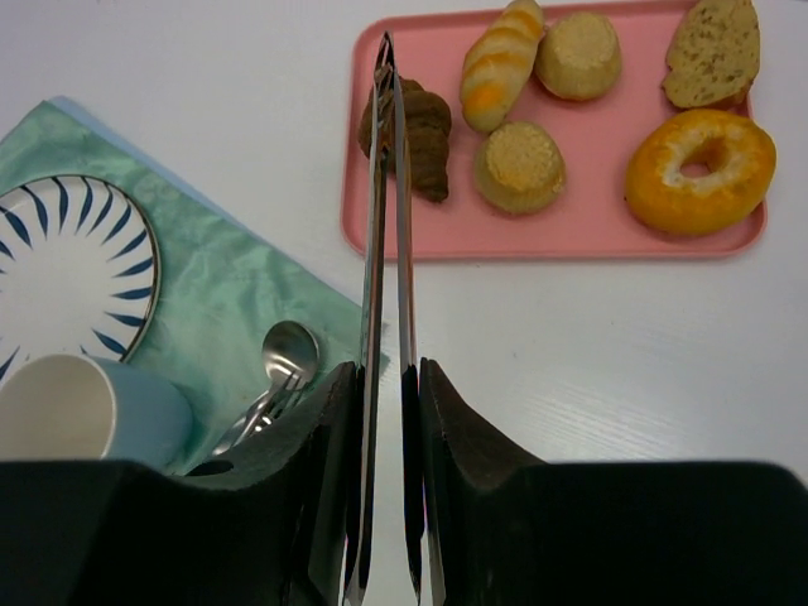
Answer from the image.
Would turning the camera left reduce the error in centring the orange donut? No.
If this photo were flipped horizontally, which side of the dark croissant would the orange donut appear on, right or left? Left.
Which sideways direction, right or left, would bring the gripper nearer to the striped roll as the camera sees it? Right.
Which of left or right would make the claim 'the striped roll isn't on the gripper's ___' the truth, judging by the camera view? Left.
